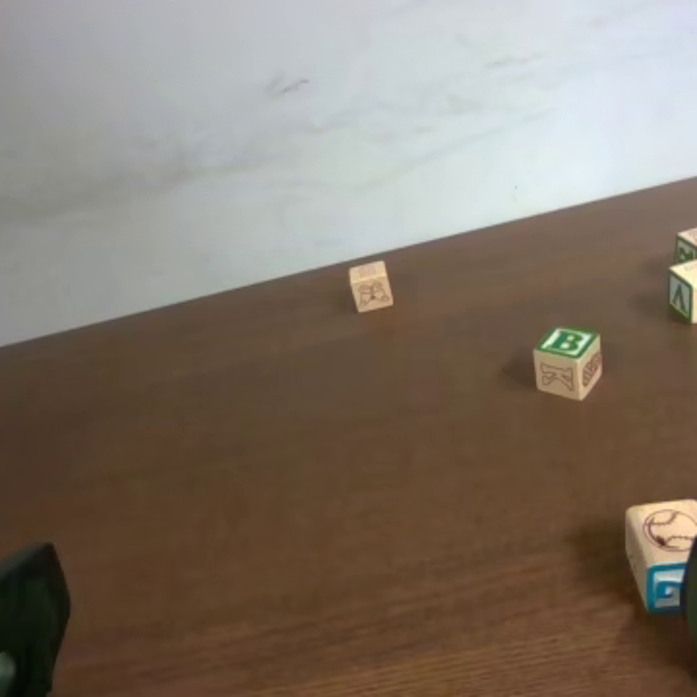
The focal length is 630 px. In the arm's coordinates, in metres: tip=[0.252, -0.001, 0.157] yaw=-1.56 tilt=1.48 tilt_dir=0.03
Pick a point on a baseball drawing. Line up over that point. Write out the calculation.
Baseball drawing: pixel (672, 529)
Going straight down, the gripper lands: below the image
Error right in the image ≈ 0.089 m
Error up in the image ≈ 0.114 m
Image right, in the arm's axes = (cos(yaw), sin(yaw)) = (cos(-1.56), sin(-1.56)) = (0.011, -1.000)
Image up, in the arm's axes = (-sin(yaw), cos(yaw)) = (1.000, 0.011)
Move = error right × image right + error up × image up = 0.089 × (0.011, -1.000) + 0.114 × (1.000, 0.011) = (0.115, -0.088) m
Goal = tip + move = (0.252, -0.001) + (0.115, -0.088) = (0.367, -0.089) m
Distance to move = √(0.115² + (-0.088)²) = 0.145 m
Lined up already (within 0.02 m)? 0.145 ≥ 0.02, so no
